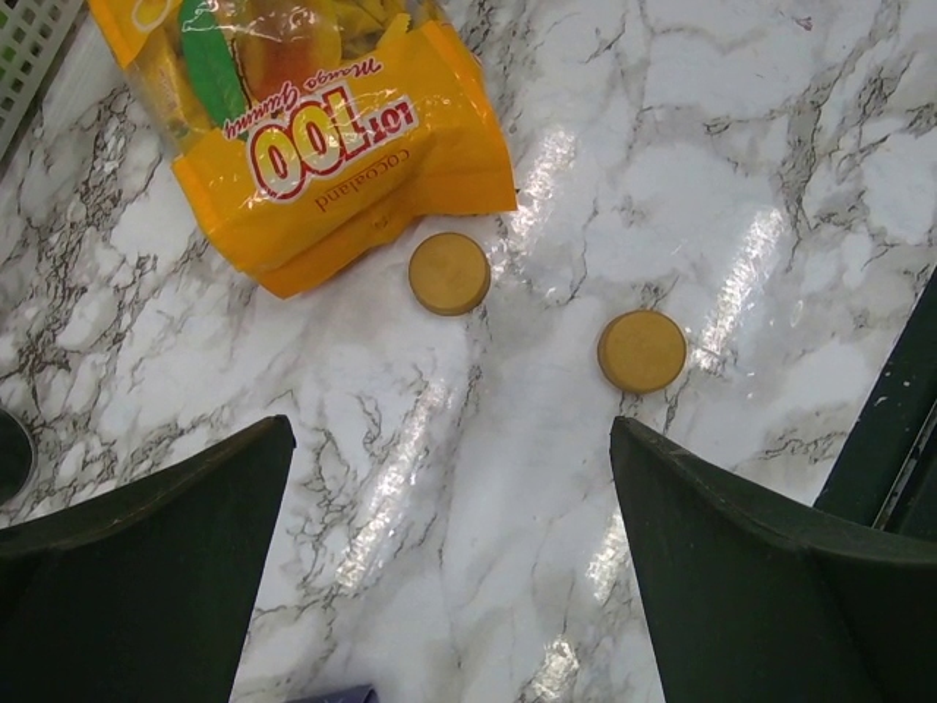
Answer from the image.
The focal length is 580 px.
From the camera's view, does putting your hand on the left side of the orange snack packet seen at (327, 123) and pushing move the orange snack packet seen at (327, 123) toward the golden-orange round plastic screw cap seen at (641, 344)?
Yes.
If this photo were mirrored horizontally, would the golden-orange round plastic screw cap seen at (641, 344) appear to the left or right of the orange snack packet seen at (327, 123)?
Left.
